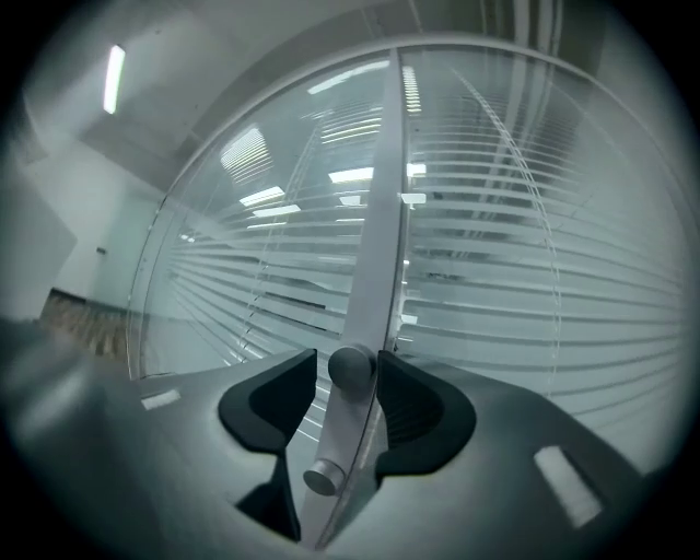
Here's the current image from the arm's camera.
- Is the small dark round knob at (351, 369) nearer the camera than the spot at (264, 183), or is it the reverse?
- the small dark round knob at (351, 369)
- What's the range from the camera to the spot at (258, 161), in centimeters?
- 35 centimeters
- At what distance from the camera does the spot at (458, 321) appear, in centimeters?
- 13 centimeters
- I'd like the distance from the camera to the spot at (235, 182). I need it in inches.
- 14 inches
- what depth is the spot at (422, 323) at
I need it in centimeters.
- 14 centimeters
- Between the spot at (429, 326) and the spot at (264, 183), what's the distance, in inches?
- 15 inches
